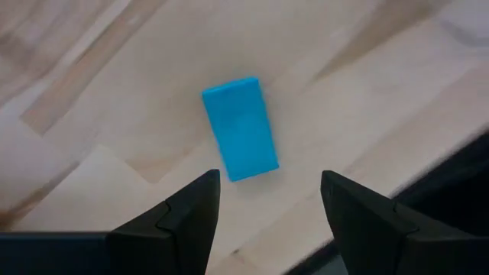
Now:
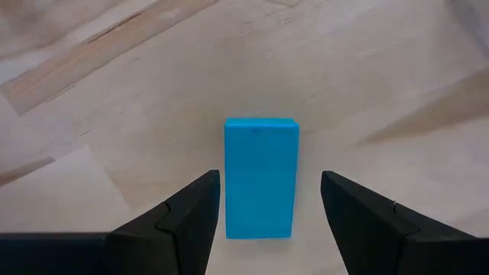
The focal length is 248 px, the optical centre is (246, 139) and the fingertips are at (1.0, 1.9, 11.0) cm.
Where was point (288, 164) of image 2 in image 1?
[258, 110]
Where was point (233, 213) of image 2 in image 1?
[230, 160]
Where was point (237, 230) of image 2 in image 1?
[237, 172]
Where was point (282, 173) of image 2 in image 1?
[257, 120]
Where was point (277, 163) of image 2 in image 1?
[249, 111]
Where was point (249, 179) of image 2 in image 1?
[231, 129]
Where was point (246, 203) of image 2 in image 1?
[235, 148]
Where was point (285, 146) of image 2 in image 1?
[252, 98]
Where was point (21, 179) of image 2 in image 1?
[58, 187]
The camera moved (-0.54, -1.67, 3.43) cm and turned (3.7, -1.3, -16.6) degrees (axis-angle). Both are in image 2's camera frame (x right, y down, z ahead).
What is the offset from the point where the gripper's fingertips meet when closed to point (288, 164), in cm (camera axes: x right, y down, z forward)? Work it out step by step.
In image 1: (258, 110)
Lens distortion: small
Without the rotation = (258, 110) rotated by (-3.7, 1.3, 16.6) degrees = (269, 131)
Shift in y = 131 - 164 = -33 px
Pixels from centre = 131 - 139 = -8 px
Depth = (focal length * move down - pixels from centre * move ahead) / shift = (248 * (-1.67) - (-8) * 3.43) / (-33) = (-414.16 - (-27.44)) / (-33) = -386.72 / (-33) = 11.7 cm
Right of the camera = (x - centre x) * depth / focal length = (288 - 246) * 11.7 / 248 = 2.0 cm
Down from the camera = (y - centre y) * depth / focal length = (164 - 139) * 11.7 / 248 = 1.2 cm
From the fingertips = (right, down, depth) - fingertips = (2.0, 1.2, 11.7) - (1.0, 1.9, 11.0) = (1.0, -0.7, 0.7) cm
Would closing now pinch that exact spot? maybe
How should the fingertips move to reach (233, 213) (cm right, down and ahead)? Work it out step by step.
In image 1: (230, 160)
Lens distortion: small
Without the rotation = (230, 160) rotated by (-3.7, 1.3, 16.6) degrees = (228, 171)
Shift in y = 171 - 213 = -42 px
Pixels from centre = 171 - 139 = 32 px
Depth = (focal length * move down - pixels from centre * move ahead) / shift = (248 * (-1.67) - 32 * 3.43) / (-42) = (-414.16 - 109.76) / (-42) = -523.92 / (-42) = 12.5 cm
Right of the camera = (x - centre x) * depth / focal length = (233 - 246) * 12.5 / 248 = -0.7 cm
Down from the camera = (y - centre y) * depth / focal length = (213 - 139) * 12.5 / 248 = 3.7 cm
From the fingertips = (right, down, depth) - fingertips = (-0.7, 3.7, 12.5) - (1.0, 1.9, 11.0) = (-1.7, 1.8, 1.5) cm
Would closing now pinch that exact spot? no
